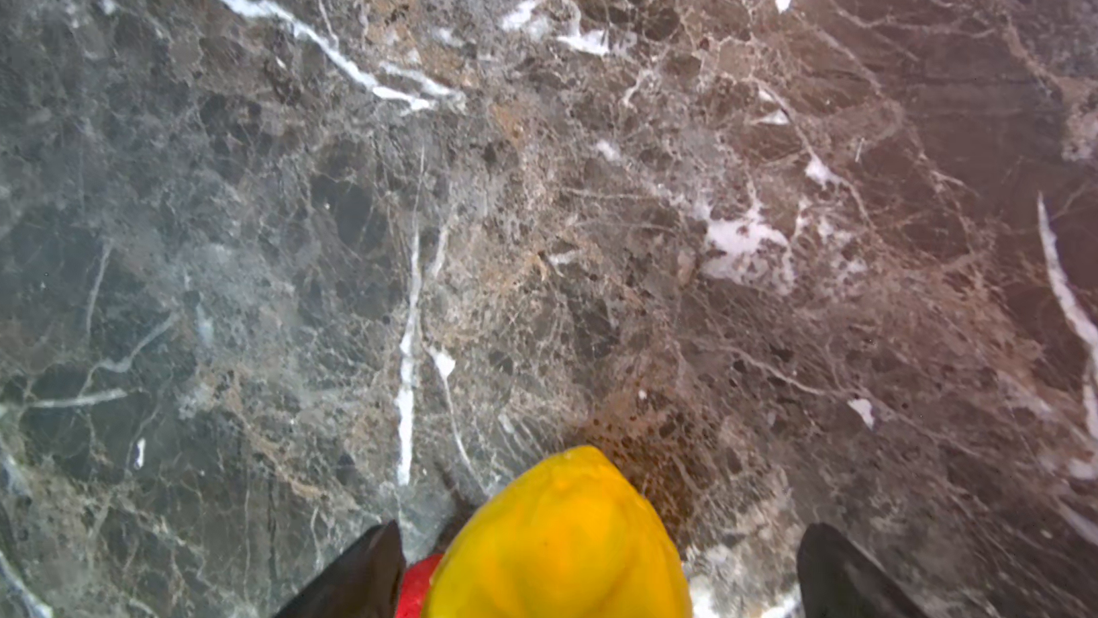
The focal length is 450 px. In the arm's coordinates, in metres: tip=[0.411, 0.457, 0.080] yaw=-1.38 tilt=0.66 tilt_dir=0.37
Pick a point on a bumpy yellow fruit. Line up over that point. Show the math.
Bumpy yellow fruit: at (559, 564)
Where the gripper would land: (592, 545)
Offset right in the image ≈ -0.007 m
Offset up in the image ≈ -0.003 m
Image right, in the arm's axes = (cos(yaw), sin(yaw)) = (cos(-1.38), sin(-1.38)) = (0.190, -0.982)
Image up, in the arm's axes = (-sin(yaw), cos(yaw)) = (0.982, 0.190)
Move = offset right × image right + offset up × image up = -0.007 × (0.190, -0.982) + (-0.003) × (0.982, 0.190) = (-0.004, 0.006) m
New position = tip + move = (0.411, 0.457) + (-0.004, 0.006) = (0.407, 0.463) m
Distance to move = √((-0.004)² + 0.006²) = 0.007 m
Lined up before the move (within 0.02 m)? 0.007 < 0.02, so yes
